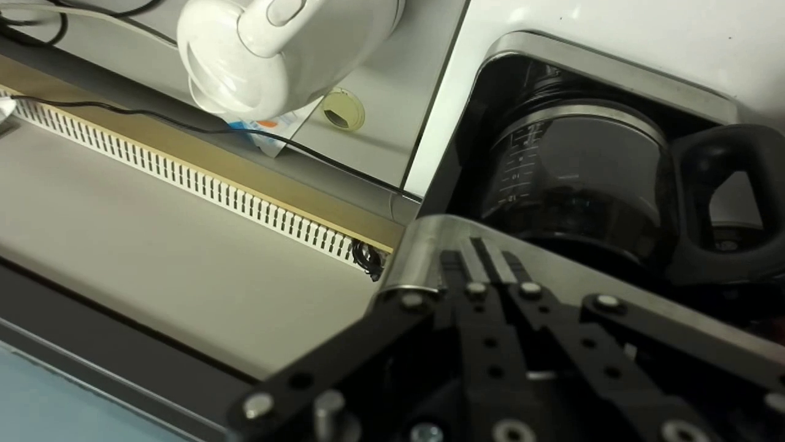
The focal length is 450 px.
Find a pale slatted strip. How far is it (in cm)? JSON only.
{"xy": [197, 185], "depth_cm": 65.3}
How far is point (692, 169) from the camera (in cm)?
26.3
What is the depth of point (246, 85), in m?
0.37
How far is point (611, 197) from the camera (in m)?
0.25
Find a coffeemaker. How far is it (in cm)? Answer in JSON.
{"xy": [589, 148], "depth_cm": 27.5}
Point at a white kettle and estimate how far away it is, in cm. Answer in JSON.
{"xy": [266, 45], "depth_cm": 33.9}
